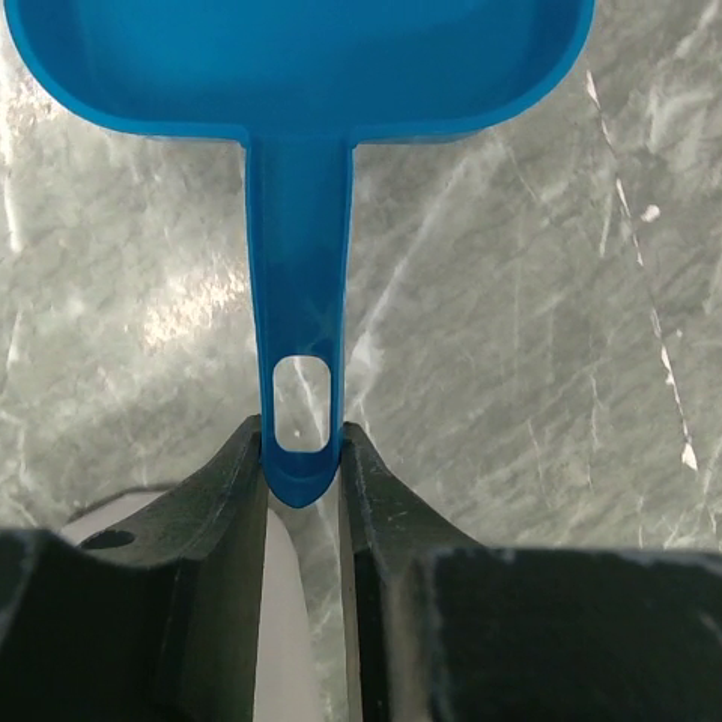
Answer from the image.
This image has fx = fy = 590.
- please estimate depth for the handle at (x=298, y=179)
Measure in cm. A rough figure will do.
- approximately 11 cm
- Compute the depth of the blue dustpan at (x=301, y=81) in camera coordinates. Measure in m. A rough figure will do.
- approximately 0.12 m
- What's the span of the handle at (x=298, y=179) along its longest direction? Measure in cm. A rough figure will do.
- approximately 8 cm
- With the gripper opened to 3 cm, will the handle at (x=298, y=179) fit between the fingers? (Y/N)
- Y
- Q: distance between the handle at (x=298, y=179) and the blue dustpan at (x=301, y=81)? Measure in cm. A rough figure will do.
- approximately 3 cm
